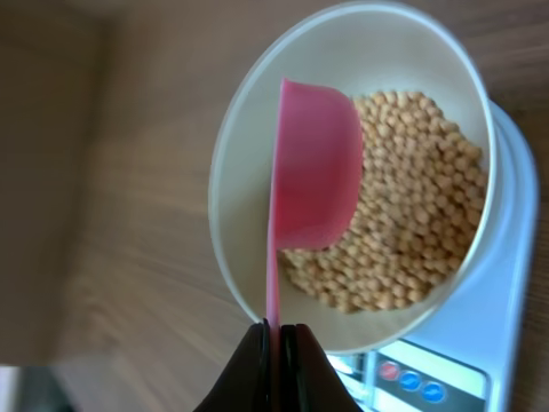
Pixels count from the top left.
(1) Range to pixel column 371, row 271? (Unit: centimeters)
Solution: It's about 20.9cm away.
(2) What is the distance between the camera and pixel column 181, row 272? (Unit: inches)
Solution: Looks like 18.3in.
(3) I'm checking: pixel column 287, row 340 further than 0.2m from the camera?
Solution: no
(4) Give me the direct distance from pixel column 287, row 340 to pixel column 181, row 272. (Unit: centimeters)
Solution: It's about 40.3cm.
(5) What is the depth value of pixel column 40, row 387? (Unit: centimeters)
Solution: 88.1cm from the camera.
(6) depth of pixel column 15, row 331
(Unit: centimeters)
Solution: The depth is 79.4cm.
